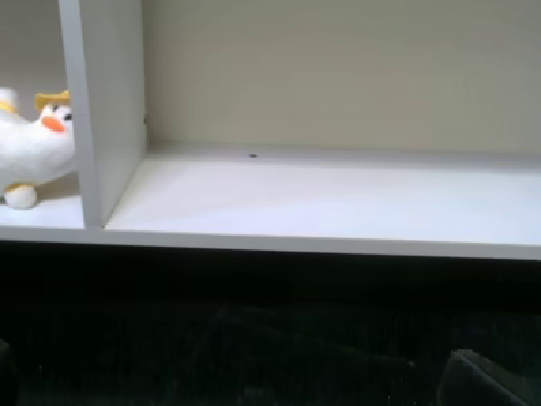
The distance separating the spot at pixel (x=187, y=83) and the shelf at (x=382, y=199) is roughly 22.8 cm.
Comparing how far the spot at pixel (x=318, y=55) and the shelf at (x=382, y=199) are from the camera, the nearer is the shelf at (x=382, y=199).
Looking at the spot at pixel (x=402, y=83) and the spot at pixel (x=265, y=309), the one further back is the spot at pixel (x=402, y=83).
